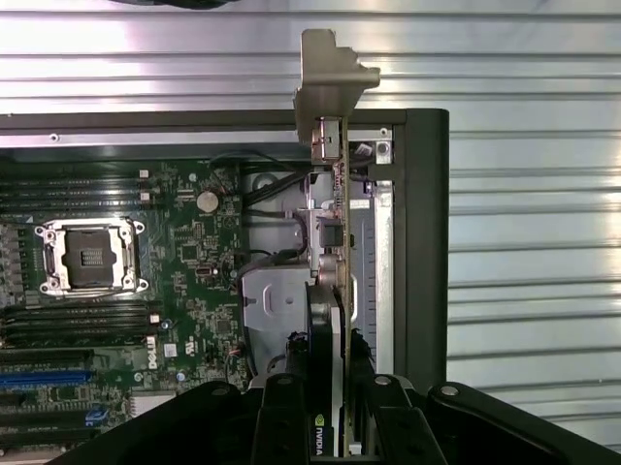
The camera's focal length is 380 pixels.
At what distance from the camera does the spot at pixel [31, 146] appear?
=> 21.3 cm
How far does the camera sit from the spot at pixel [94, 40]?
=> 37.1 cm
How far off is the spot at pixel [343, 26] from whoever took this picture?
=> 38.4 cm
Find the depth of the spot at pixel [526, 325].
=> 42.1 cm
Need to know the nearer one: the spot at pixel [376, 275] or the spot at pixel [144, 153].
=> the spot at pixel [376, 275]
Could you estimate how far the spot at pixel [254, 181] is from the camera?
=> 38.2 cm
